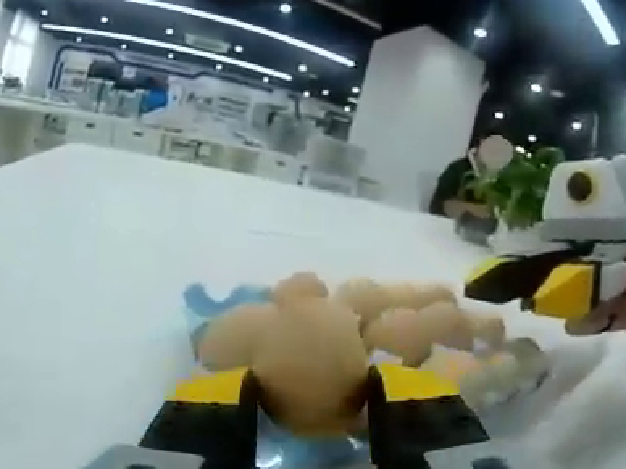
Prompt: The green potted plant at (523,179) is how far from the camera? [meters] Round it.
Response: approx. 0.78 m

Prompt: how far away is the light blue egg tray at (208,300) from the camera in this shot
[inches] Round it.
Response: approx. 8 in

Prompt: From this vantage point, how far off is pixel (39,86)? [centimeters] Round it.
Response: approx. 420 cm

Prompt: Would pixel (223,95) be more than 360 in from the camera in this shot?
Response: no

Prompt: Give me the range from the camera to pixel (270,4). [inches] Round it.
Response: approx. 149 in

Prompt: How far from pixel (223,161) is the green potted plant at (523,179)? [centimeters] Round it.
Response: approx. 253 cm

